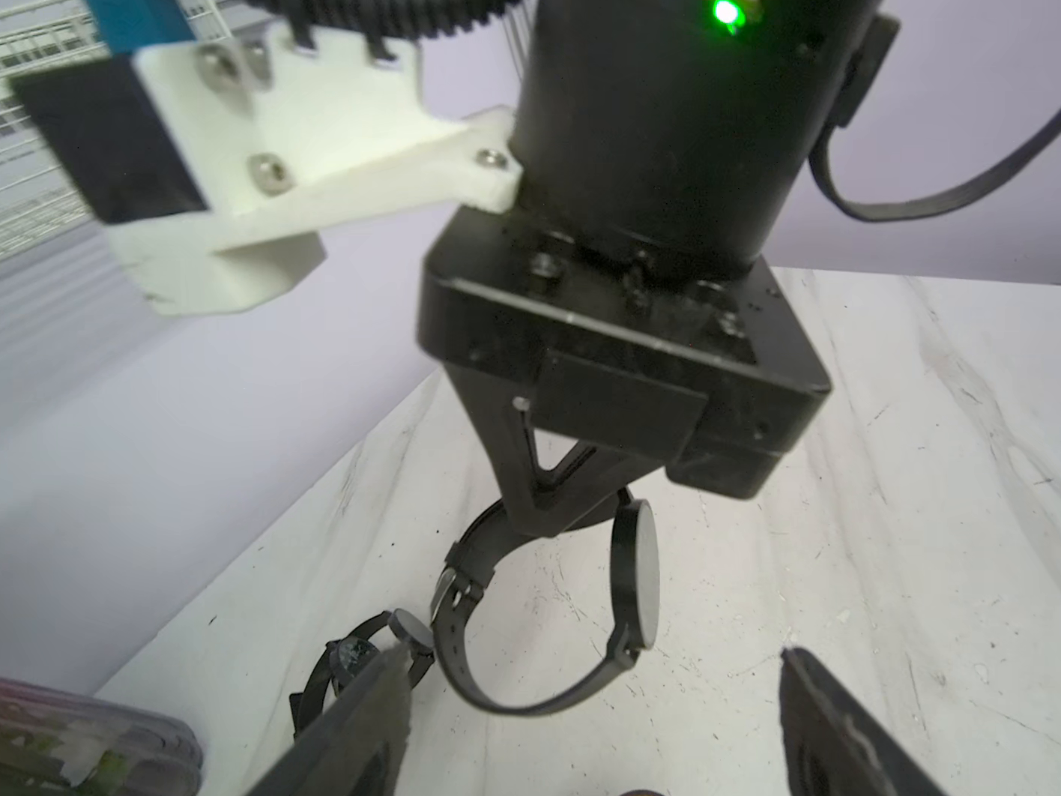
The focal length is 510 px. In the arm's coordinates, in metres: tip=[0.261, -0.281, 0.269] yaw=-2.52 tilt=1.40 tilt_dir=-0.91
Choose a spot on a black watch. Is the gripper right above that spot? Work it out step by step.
Black watch: at (639, 597)
Going straight down, the gripper lands: below the picture
Offset right in the picture ≈ 0.000 m
Offset up in the picture ≈ 0.046 m
Picture right, in the arm's axes = (cos(yaw), sin(yaw)) = (cos(-2.52), sin(-2.52)) = (-0.813, -0.582)
Picture up, in the arm's axes = (-sin(yaw), cos(yaw)) = (0.582, -0.813)
Move = offset right × picture right + offset up × picture up = 0.000 × (-0.813, -0.582) + 0.046 × (0.582, -0.813) = (0.027, -0.037) m
Goal = tip + move = (0.261, -0.281) + (0.027, -0.037) = (0.288, -0.318) m
Distance to move = √(0.027² + (-0.037)²) = 0.046 m
Lined up (within 0.02 m)? 0.046 ≥ 0.02, so no
